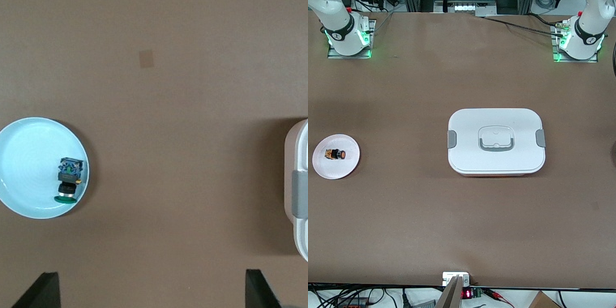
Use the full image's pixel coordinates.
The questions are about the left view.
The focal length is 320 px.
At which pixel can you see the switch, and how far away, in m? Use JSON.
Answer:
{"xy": [68, 178], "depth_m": 0.555}

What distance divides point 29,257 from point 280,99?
1.823 ft

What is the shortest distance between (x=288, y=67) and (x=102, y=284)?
52.9 centimetres

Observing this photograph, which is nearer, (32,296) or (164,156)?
(32,296)

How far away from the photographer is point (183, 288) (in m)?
0.60

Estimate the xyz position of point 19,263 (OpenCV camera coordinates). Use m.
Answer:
(-0.260, 0.213, 0.620)

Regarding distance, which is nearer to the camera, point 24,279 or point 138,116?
point 138,116

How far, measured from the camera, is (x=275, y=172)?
0.56 m

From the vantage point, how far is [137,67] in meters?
0.56

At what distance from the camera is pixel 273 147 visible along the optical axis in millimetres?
552

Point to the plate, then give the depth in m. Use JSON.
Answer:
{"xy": [21, 163], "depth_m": 0.595}

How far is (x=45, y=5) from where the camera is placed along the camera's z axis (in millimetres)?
559

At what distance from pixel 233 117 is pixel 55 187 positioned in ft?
1.15

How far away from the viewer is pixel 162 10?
0.54 metres

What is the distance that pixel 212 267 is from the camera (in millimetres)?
586

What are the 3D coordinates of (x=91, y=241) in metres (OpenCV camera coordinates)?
(-0.117, 0.167, 0.601)

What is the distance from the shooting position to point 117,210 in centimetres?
59.0

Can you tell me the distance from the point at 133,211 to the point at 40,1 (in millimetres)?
405
